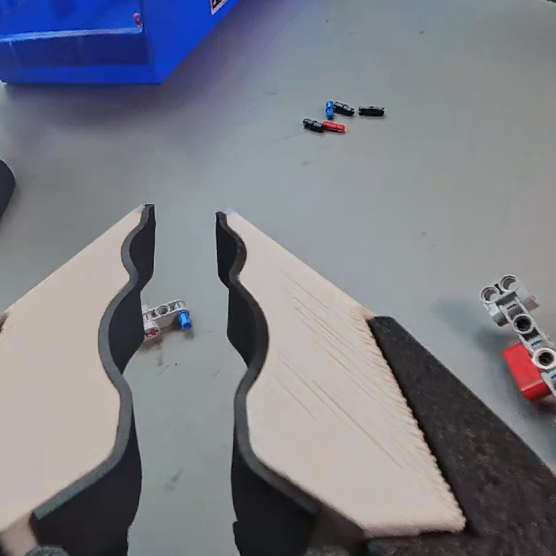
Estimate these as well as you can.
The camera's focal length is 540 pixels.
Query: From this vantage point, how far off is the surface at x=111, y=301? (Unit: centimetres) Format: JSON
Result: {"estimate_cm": 9.6}
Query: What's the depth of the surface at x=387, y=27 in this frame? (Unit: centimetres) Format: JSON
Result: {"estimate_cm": 46.9}
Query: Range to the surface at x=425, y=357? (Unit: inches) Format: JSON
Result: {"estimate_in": 3.7}
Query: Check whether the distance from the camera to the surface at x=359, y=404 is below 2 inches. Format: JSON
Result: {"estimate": false}
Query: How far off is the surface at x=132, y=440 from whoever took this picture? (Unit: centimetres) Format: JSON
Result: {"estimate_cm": 7.7}
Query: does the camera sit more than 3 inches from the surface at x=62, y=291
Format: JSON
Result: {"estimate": true}
